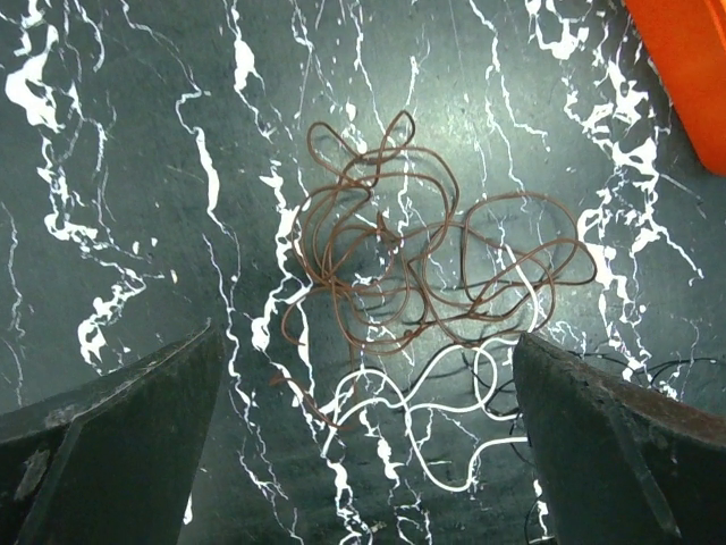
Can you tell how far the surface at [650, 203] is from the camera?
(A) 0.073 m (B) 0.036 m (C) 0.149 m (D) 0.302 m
(D) 0.302 m
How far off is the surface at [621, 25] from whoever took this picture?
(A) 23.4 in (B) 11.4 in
(B) 11.4 in
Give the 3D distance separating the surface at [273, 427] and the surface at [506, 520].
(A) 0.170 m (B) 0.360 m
(A) 0.170 m
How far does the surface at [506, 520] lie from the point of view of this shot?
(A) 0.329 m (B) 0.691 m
(A) 0.329 m
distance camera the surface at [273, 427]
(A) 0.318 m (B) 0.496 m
(A) 0.318 m
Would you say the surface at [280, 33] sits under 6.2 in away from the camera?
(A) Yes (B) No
(B) No
